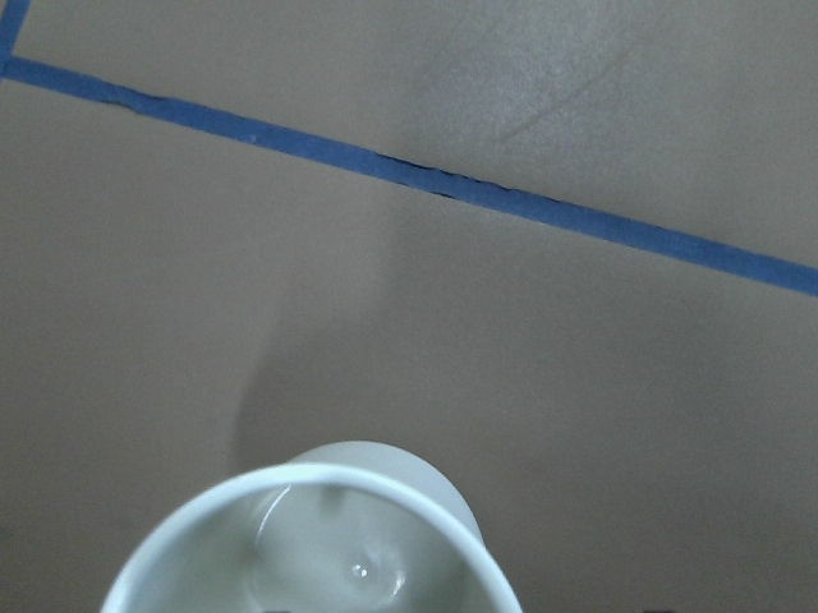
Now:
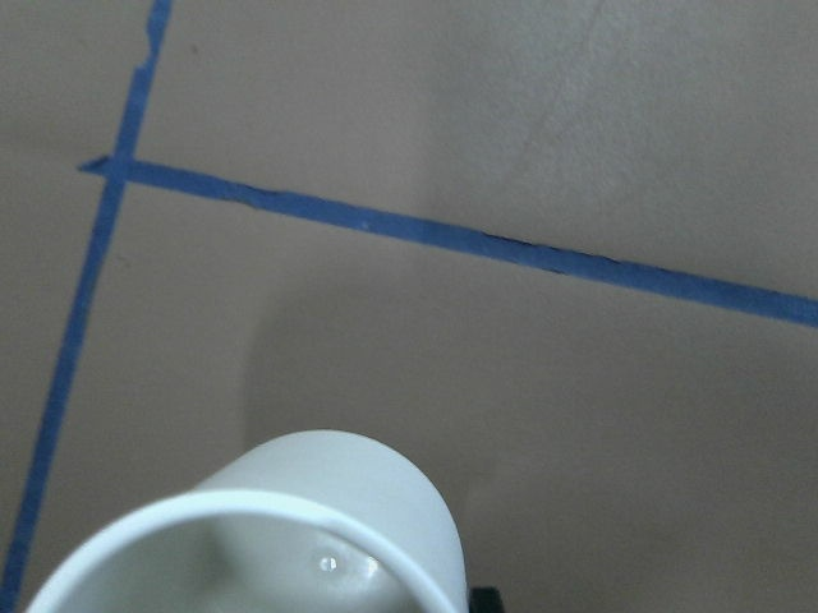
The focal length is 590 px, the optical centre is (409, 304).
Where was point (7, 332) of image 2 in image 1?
out of view
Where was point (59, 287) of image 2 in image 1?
out of view
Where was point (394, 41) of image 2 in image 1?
[339, 22]
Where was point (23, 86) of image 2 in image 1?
out of view
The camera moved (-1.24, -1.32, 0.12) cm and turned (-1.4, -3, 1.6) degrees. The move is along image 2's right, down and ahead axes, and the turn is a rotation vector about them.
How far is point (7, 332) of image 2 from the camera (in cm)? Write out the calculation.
Same point in image 1: out of view, so can't triangulate
Depth by eye ≈ 23.1 cm
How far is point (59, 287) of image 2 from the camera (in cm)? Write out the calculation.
Same point in image 1: out of view, so can't triangulate
Depth by eye ≈ 23.0 cm
